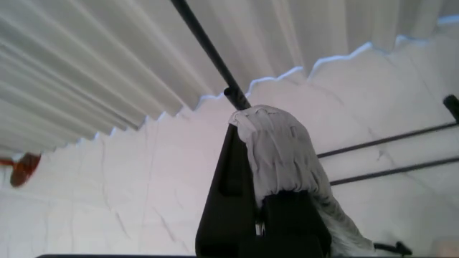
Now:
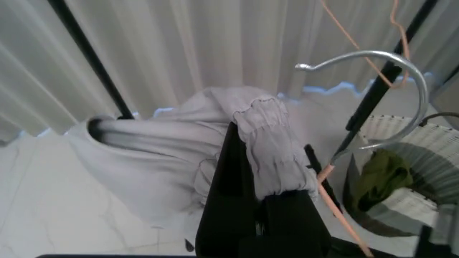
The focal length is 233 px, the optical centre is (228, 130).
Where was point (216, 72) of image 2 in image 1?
[314, 26]
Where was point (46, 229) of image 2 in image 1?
[177, 195]
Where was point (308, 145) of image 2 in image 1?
[451, 96]
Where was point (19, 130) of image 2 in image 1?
[145, 116]
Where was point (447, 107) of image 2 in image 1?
out of view
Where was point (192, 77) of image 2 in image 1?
[286, 39]
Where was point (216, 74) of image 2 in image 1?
[313, 30]
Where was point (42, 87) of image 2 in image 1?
[155, 76]
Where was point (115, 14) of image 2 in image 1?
out of view
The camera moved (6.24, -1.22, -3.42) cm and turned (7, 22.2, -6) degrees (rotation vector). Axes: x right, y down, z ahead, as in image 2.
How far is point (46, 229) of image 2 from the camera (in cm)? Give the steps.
Match in image 1: (177, 195)
Lens distortion: small
With the camera's turn undone = (177, 195) rotated by (-7, -22.2, 6) degrees = (51, 231)
Shift in x = 51 − 46 = 5 px, too small to triangulate
Estimated depth ≈ 115.2 cm
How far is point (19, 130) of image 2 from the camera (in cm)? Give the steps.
Match in image 1: (145, 116)
Lens distortion: small
With the camera's turn undone = (145, 116) rotated by (-7, -22.2, 6) degrees = (21, 128)
Shift in x = 21 − 19 = 2 px, too small to triangulate
Estimated depth ≈ 145.3 cm
